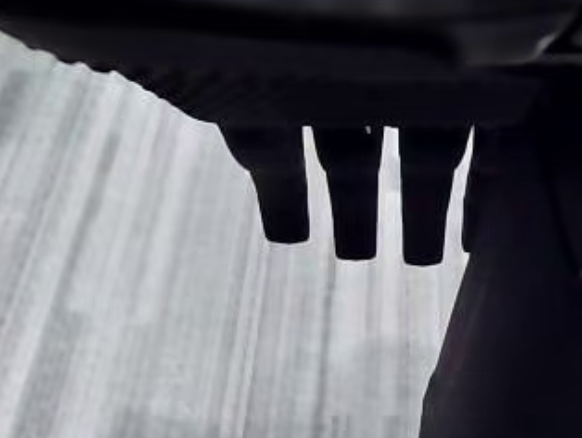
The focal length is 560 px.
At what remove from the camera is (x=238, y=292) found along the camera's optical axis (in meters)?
0.755

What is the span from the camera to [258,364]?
2.300 ft

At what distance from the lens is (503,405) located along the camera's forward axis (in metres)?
0.065

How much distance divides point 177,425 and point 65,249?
10.46 inches

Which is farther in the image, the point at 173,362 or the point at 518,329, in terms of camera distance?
the point at 173,362

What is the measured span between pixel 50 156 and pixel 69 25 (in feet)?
2.772

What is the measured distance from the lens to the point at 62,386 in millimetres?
678

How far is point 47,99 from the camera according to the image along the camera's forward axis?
35.58 inches

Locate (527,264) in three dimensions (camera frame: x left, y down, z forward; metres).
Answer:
(-0.028, 0.005, 0.062)

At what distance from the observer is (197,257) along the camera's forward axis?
2.563 ft

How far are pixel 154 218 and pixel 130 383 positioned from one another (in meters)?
0.226

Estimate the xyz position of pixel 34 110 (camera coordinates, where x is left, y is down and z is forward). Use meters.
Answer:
(0.335, -0.140, 0.891)

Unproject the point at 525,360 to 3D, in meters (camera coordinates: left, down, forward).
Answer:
(-0.028, 0.017, 0.063)

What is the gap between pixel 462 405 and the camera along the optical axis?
7.0 cm

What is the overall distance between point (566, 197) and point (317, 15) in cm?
3.2

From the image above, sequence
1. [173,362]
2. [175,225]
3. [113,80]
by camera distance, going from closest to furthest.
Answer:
[173,362] → [175,225] → [113,80]

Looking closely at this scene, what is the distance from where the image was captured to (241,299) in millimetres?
750

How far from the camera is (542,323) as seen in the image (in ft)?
0.201

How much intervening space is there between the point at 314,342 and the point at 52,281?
31.4cm

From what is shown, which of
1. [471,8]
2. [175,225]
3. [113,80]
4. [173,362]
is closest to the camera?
[471,8]

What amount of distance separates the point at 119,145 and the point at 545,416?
85.8 centimetres

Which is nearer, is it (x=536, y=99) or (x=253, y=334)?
(x=536, y=99)

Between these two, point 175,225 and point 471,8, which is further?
point 175,225
